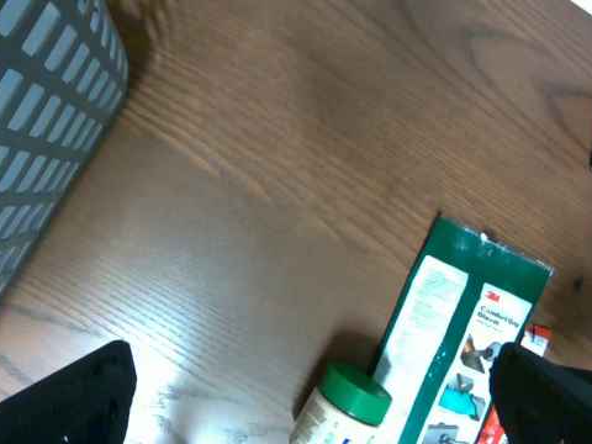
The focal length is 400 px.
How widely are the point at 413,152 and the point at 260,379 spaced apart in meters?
0.272

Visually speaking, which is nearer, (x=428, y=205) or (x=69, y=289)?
(x=69, y=289)

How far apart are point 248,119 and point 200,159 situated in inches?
2.37

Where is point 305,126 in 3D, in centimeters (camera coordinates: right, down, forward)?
(0.9, -9.4, 39.3)

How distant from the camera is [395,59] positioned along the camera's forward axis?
1.321 feet

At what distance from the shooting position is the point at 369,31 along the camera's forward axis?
1.311 ft

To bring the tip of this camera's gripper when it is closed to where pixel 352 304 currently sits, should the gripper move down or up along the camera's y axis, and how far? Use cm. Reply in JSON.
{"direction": "down", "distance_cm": 4.8}

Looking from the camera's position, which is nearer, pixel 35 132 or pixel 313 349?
pixel 35 132

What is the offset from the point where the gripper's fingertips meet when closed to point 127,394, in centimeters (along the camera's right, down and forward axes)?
(-4.2, 0.7, 0.1)

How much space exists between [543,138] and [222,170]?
1.120 feet

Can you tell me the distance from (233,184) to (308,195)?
7.3cm

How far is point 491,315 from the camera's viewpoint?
404mm

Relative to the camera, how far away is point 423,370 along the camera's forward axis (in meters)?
0.396

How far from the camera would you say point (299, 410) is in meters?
0.394

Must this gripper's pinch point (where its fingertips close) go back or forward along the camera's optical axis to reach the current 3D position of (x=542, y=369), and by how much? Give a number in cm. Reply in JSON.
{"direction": "back", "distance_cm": 2.1}

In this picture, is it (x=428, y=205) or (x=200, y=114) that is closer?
(x=200, y=114)

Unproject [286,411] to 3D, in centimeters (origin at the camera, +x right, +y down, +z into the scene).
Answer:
(-0.9, 18.6, 39.3)

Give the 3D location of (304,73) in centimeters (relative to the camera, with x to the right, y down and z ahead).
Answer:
(0.8, -14.6, 39.2)

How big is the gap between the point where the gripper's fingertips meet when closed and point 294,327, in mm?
306

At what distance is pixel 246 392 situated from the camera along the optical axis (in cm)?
38.8

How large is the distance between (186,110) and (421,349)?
32.6 centimetres

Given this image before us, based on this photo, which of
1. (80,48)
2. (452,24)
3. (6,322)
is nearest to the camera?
(80,48)

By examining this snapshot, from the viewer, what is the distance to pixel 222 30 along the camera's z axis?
1.258ft

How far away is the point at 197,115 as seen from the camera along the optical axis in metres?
0.381

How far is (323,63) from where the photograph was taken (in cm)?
39.4

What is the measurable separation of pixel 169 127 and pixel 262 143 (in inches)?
3.43

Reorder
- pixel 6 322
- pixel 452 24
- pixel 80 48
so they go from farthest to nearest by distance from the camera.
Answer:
pixel 452 24
pixel 6 322
pixel 80 48
